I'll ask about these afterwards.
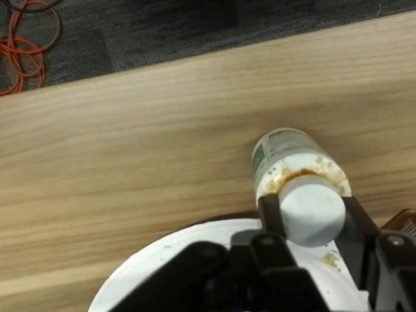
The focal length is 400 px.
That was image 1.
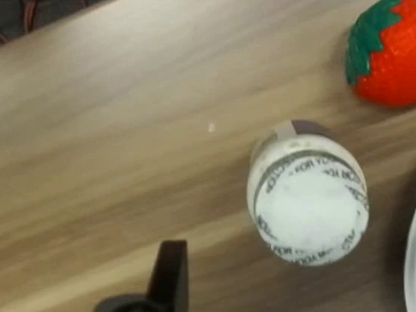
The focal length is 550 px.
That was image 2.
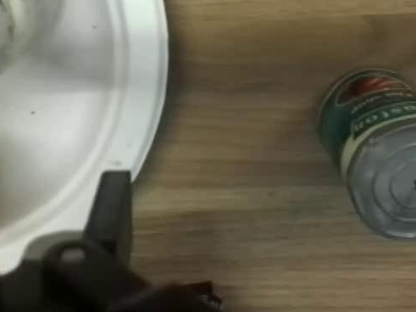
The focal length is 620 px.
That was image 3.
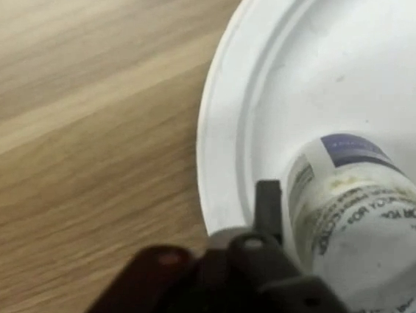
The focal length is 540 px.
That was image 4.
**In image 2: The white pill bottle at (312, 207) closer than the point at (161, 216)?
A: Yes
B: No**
A

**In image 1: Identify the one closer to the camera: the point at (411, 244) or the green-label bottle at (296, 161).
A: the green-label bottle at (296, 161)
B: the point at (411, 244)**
B

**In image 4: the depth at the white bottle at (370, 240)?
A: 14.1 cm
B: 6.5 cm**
A

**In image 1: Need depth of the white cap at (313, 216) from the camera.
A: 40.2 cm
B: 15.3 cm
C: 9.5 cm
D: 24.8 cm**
B

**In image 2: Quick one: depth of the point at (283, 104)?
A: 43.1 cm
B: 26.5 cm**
B

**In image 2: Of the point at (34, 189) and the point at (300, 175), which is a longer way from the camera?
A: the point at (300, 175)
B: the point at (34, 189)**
B

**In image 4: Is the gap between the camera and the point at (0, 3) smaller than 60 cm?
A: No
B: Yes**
B

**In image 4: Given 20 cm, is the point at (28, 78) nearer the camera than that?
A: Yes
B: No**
B

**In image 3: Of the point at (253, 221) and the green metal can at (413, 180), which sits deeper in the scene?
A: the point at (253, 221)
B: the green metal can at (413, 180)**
A

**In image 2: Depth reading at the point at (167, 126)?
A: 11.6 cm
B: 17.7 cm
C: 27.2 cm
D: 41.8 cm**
C

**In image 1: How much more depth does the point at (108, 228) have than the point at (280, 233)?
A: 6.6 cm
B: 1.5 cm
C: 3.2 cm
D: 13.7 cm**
D

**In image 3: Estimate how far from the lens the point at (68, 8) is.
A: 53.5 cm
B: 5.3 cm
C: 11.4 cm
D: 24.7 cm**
D

